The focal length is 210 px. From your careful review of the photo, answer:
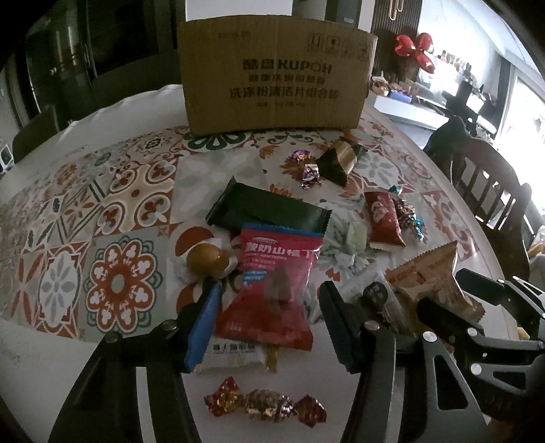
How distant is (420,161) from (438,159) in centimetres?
13.7

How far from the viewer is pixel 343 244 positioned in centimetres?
15.9

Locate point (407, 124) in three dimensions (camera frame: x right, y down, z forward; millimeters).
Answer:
(1794, -1398, 2045)

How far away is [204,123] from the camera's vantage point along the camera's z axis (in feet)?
0.713

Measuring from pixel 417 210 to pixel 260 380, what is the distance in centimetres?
21.8

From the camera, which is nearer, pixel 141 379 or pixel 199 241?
pixel 141 379

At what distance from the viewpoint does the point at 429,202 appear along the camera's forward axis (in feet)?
0.642

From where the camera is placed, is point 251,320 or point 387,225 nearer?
point 251,320

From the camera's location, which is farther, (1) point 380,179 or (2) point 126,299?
(1) point 380,179

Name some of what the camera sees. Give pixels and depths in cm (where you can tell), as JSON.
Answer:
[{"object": "table", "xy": [40, 366]}, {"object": "round golden sweet", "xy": [207, 261], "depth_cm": 13.2}, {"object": "small white packet", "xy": [235, 354], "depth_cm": 10.3}, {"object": "dark green packet", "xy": [266, 211], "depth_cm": 16.0}, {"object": "red hawthorn packet", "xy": [273, 290], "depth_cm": 11.4}]

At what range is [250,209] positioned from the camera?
16.0 centimetres

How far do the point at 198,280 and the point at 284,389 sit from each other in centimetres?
9.2

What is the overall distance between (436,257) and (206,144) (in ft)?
0.865

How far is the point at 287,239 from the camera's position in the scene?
0.450 ft

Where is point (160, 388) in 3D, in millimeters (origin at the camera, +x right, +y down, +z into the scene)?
(-32, 46, 42)

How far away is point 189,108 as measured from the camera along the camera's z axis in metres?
0.196

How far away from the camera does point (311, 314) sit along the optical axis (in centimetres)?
12.8

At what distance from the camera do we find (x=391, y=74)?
1571mm
